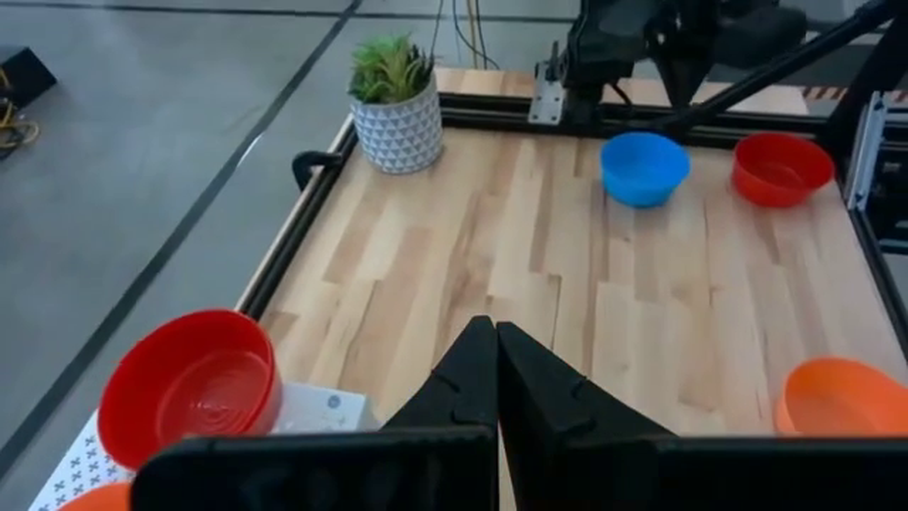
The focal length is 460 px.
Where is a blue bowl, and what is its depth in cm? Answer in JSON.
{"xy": [644, 161], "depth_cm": 68.0}
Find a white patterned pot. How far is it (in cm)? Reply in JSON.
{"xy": [399, 128], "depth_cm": 65.3}
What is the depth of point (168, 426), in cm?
34.5
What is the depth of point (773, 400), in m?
0.46
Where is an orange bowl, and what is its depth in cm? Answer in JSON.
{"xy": [843, 399], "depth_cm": 45.2}
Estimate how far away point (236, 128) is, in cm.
233.0
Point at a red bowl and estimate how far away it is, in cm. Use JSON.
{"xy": [783, 165], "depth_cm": 65.4}
